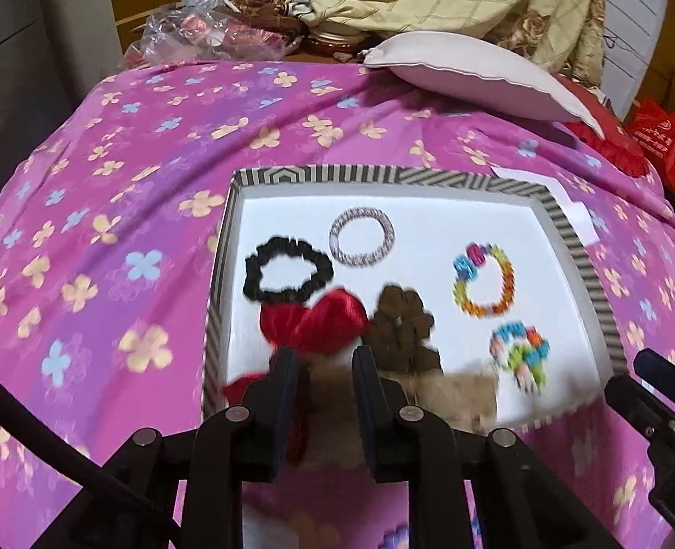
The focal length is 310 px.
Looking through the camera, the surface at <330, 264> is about 9.3 inches away.
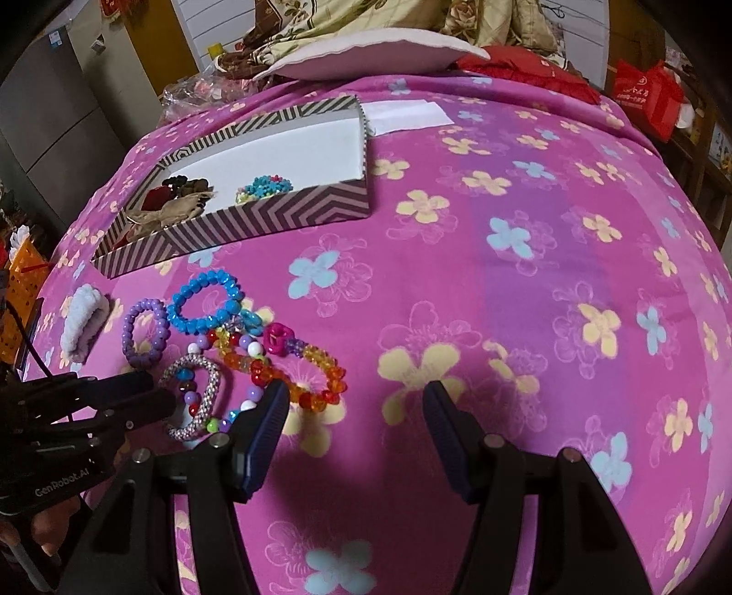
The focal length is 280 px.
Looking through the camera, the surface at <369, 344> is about 6.1 inches away.
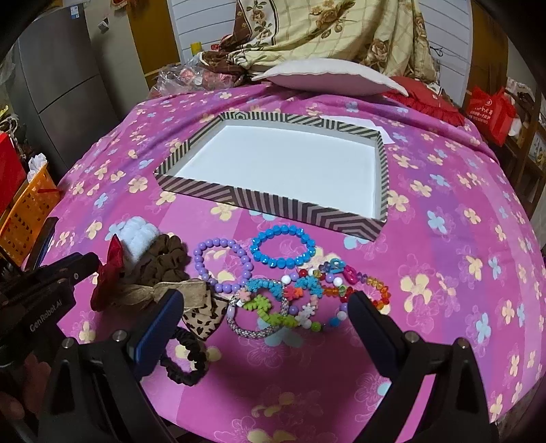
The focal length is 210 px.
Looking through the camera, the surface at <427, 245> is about 8.2 inches away.
